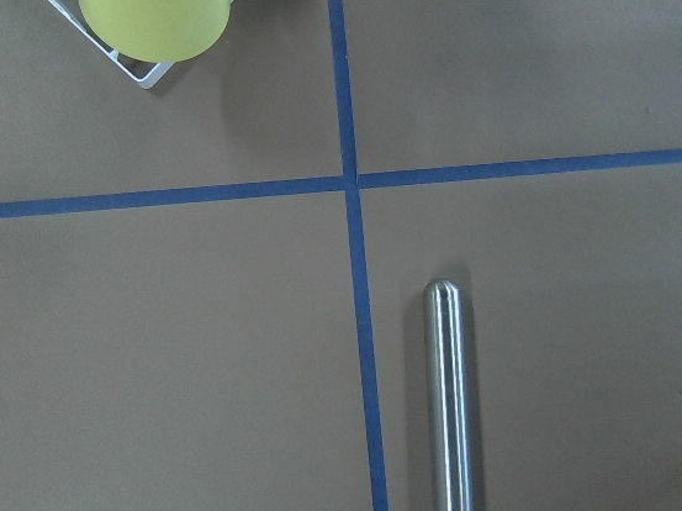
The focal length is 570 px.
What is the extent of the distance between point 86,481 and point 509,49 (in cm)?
39.9

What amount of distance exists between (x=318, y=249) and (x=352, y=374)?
0.278 feet

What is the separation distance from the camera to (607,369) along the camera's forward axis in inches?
15.04

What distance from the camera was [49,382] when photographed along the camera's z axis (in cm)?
36.7

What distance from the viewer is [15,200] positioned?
373 millimetres

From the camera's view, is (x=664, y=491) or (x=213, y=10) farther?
(x=664, y=491)

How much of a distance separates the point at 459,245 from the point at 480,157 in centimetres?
6.1

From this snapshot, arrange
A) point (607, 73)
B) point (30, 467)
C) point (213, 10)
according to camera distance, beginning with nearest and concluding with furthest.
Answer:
point (213, 10) < point (30, 467) < point (607, 73)

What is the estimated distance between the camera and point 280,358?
374mm

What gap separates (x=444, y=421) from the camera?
1.191ft

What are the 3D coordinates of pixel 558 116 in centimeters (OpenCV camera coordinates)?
(14.7, -9.4, 39.1)

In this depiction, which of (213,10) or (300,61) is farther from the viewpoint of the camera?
(300,61)

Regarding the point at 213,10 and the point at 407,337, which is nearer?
the point at 213,10

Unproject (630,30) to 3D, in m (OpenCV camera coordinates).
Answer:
(0.199, -0.154, 0.396)

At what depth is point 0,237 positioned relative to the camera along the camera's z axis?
0.37 metres

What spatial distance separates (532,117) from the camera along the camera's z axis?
1.279ft

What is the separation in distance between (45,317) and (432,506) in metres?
0.28

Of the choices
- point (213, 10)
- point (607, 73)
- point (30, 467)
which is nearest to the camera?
point (213, 10)

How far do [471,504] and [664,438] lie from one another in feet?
0.45

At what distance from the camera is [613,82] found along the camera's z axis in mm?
394

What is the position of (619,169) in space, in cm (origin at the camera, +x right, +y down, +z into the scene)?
(18.9, -5.8, 39.0)

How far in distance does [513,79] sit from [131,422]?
34.0cm

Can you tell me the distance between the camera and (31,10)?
380mm
